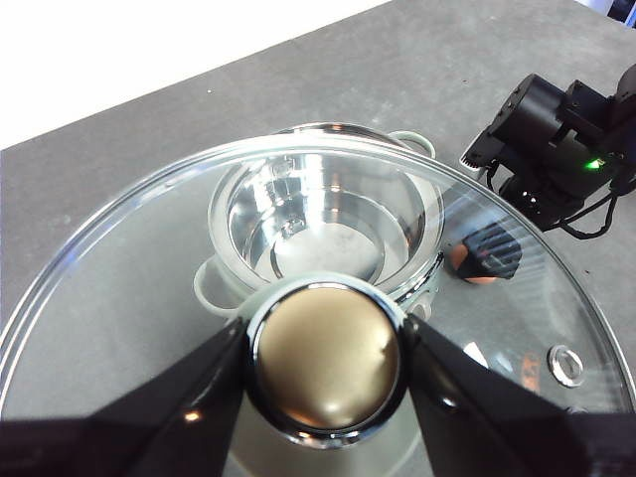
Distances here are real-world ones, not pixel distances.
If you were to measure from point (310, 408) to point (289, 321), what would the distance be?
21mm

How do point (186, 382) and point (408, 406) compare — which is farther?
point (408, 406)

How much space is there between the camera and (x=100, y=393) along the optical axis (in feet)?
1.595

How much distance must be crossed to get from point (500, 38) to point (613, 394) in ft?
2.737

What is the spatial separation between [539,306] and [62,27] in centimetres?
73.9

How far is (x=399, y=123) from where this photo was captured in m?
0.723

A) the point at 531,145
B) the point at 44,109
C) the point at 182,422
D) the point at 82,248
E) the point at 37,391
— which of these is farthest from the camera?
the point at 44,109

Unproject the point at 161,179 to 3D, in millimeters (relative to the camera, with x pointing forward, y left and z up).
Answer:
(191, 69, 25)

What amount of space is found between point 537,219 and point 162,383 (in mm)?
458

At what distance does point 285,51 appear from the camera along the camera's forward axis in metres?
0.852

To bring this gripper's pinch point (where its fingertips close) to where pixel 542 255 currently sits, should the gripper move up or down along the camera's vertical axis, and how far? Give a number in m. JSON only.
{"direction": "up", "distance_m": 0.019}

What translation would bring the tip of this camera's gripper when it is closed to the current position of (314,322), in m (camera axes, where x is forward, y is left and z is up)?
(-0.020, 0.003, 0.006)

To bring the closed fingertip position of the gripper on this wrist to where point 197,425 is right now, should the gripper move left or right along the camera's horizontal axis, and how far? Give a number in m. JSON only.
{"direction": "left", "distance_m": 0.025}

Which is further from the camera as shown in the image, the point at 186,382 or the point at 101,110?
the point at 101,110

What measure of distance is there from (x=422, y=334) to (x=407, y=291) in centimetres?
26.1

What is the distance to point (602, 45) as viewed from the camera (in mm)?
828

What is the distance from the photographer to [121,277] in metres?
0.568

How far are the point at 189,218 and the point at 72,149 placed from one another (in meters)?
0.261

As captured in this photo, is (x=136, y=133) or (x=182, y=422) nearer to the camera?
(x=182, y=422)

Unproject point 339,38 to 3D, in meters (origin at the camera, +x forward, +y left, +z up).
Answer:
(0.872, -0.027, 0.387)

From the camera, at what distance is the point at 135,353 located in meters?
0.511

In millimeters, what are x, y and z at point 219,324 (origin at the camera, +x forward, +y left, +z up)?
(526, 124, -99)

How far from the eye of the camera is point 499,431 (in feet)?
0.237

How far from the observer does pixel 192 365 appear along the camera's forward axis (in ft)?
0.324

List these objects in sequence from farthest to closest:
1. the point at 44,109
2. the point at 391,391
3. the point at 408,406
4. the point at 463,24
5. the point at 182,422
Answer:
1. the point at 463,24
2. the point at 44,109
3. the point at 408,406
4. the point at 391,391
5. the point at 182,422

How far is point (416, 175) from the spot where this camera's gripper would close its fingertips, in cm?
12.0

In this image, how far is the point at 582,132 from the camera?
1.253 ft
